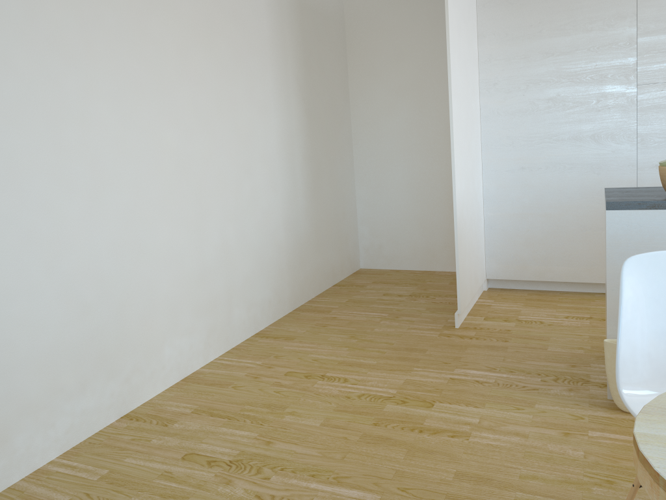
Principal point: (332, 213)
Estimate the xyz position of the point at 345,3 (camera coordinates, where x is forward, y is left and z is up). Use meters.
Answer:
(5.51, -0.12, 2.01)

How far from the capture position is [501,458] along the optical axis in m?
2.32

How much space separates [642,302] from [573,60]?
9.60ft

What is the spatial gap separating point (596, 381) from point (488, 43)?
2.65m

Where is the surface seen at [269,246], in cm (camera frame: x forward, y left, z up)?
(424, 47, -24)

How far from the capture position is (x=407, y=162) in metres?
5.48

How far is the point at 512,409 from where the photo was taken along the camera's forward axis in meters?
2.72

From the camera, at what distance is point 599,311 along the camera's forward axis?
13.2 ft

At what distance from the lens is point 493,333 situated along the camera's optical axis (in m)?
3.74

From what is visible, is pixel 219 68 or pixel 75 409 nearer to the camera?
pixel 75 409

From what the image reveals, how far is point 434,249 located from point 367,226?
2.33ft

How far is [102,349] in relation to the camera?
2.81 metres

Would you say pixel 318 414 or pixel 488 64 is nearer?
pixel 318 414

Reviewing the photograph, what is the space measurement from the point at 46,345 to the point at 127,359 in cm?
51

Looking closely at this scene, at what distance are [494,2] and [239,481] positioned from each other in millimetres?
3759

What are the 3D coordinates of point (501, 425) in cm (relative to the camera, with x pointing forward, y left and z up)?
(257, -75, -95)

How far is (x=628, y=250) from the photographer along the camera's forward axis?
8.59ft

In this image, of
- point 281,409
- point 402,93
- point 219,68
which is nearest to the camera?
point 281,409

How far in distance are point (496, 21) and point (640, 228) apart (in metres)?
2.38

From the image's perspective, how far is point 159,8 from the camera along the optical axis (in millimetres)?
3188

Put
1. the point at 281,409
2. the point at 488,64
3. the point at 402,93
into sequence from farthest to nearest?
1. the point at 402,93
2. the point at 488,64
3. the point at 281,409

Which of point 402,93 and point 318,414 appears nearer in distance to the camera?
point 318,414

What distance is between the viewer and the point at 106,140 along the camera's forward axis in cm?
284
